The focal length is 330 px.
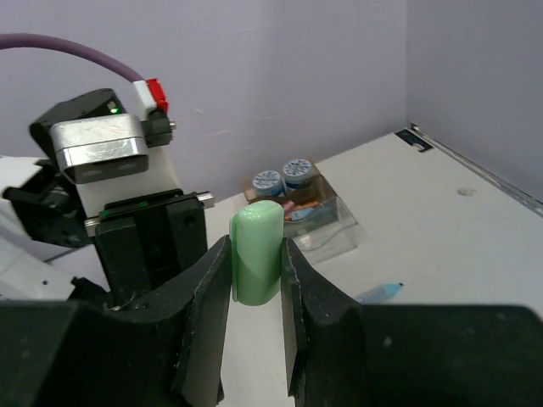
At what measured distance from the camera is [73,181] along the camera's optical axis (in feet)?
0.584

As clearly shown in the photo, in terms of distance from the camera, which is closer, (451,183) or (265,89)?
(451,183)

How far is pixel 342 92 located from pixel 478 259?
0.464 meters

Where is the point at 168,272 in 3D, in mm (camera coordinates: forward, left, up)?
(229, 71, -44)

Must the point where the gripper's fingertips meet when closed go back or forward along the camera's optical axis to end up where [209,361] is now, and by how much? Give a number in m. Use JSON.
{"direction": "back", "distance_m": 0.060}

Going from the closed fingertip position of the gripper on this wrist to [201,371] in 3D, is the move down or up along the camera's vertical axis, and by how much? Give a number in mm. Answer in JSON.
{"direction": "down", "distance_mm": 23}

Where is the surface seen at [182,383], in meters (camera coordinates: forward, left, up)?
(0.067, 0.018, -0.036)

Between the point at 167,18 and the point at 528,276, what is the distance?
72.4cm

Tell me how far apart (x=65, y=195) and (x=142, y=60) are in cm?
42.4

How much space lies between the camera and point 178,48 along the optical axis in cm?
62.4

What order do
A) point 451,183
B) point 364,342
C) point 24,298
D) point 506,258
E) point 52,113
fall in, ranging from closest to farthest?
point 364,342 < point 52,113 < point 24,298 < point 506,258 < point 451,183

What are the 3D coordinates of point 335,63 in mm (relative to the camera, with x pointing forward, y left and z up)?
(730, -141, 321)

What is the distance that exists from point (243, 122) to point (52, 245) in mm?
534

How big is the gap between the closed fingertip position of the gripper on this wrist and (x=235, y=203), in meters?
0.637

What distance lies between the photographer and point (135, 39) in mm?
594

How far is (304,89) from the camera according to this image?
746 mm

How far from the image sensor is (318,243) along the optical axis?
62.9 centimetres

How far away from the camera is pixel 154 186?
0.700 feet

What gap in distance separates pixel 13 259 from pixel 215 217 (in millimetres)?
395

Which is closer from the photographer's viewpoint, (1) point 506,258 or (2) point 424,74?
(1) point 506,258

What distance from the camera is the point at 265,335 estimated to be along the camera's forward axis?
20.37 inches

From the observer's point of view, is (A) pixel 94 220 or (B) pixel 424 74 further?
(B) pixel 424 74

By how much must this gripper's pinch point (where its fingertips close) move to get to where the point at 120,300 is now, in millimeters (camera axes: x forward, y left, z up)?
(55, 88, -40)

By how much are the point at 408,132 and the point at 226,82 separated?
0.458 m

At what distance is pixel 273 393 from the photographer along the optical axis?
0.452m

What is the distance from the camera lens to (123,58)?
60.6 cm

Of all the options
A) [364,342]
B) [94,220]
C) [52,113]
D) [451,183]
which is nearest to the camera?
[364,342]
